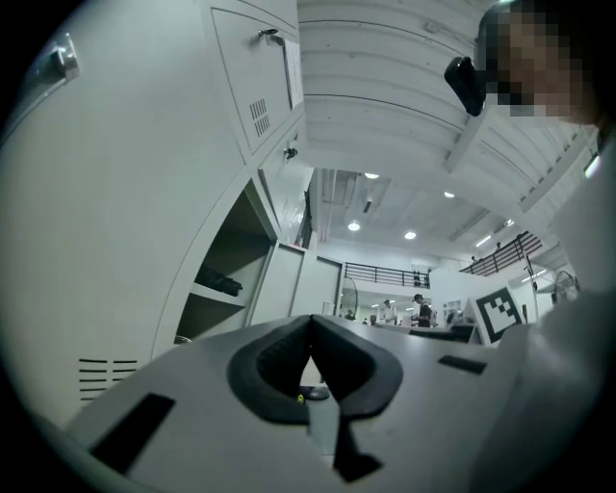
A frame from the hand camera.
Q: In this image, is the spot at pixel 335,193 over 20 ft away from the camera? Reply YES or NO.
A: NO
Q: What's the depth of the spot at pixel 238,215 in this frame?
A: 1.3 ft
Q: Am I right that the spot at pixel 174,261 is closer to the camera than the spot at pixel 402,209, or not? Reply YES or NO.
A: YES
Q: Looking at this photo, is the spot at pixel 357,190 or the spot at pixel 368,243 farther from where the picture was taken?
A: the spot at pixel 368,243
Q: Now find how far the spot at pixel 368,243 is from the spot at pixel 238,215.
A: 20.3 ft
Q: From the camera, how far is the spot at pixel 336,187?
A: 13.7 ft
Q: Report the point-to-point distance between the spot at pixel 402,209 and the spot at pixel 335,193.
A: 7.4 ft
